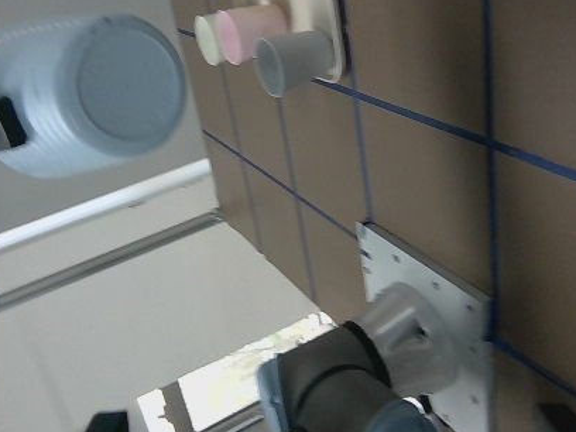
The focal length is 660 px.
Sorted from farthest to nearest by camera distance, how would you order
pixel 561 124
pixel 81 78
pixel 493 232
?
pixel 493 232
pixel 561 124
pixel 81 78

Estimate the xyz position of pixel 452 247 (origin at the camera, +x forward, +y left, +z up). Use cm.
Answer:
(76.3, -19.0, -3.6)

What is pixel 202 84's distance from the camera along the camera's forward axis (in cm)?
137.8

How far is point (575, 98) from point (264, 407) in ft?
1.602

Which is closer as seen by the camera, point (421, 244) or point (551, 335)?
point (551, 335)

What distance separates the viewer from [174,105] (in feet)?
1.192

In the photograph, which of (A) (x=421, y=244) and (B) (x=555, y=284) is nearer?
(B) (x=555, y=284)

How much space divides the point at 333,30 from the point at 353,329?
1.225 feet

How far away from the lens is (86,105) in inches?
13.00

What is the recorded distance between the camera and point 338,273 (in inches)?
43.22

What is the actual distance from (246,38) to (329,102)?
14.4 cm

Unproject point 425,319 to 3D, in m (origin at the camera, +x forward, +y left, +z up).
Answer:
(0.827, -0.171, -0.129)

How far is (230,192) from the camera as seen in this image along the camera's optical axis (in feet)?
4.881

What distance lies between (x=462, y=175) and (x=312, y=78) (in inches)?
9.86

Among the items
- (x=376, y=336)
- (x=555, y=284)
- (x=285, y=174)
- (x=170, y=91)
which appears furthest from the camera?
(x=285, y=174)

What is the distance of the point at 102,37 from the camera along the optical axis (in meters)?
0.333

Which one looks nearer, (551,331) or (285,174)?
(551,331)

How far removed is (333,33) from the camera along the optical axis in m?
0.808

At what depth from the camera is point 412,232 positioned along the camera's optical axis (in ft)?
2.722

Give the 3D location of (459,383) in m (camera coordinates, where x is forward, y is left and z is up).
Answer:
(0.843, -0.216, -0.211)

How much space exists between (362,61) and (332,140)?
0.169 m

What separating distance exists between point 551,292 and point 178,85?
443 millimetres

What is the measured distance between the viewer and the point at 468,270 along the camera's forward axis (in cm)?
75.1
